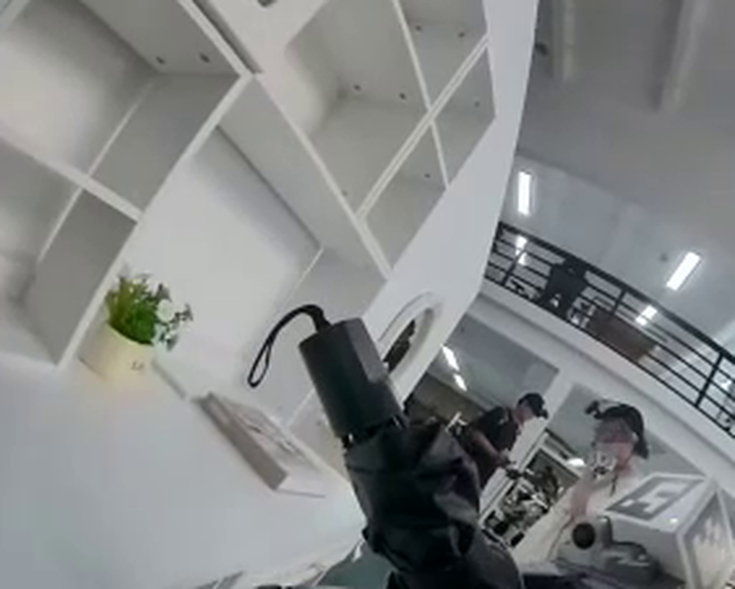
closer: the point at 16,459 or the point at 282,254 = the point at 16,459
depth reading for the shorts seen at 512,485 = not in frame
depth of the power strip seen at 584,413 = not in view
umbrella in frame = 1
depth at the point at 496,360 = 479.7cm
